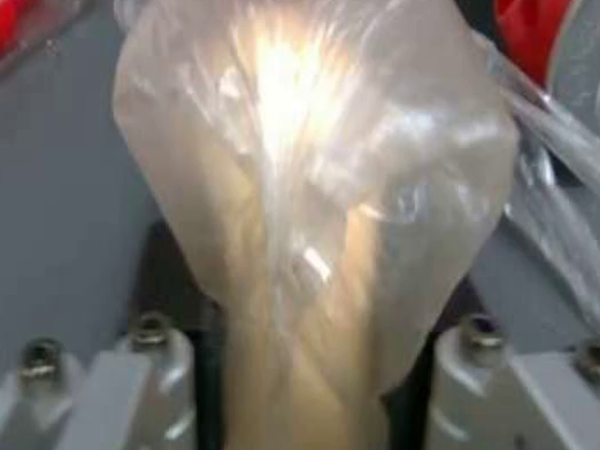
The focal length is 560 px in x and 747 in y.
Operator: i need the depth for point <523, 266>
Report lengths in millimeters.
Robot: about 135 millimeters
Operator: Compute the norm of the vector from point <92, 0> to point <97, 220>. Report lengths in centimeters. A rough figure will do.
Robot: about 11 centimeters
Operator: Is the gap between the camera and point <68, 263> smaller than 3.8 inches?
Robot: no
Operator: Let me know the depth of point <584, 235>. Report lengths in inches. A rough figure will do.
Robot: about 5 inches
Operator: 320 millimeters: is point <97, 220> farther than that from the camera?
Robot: no
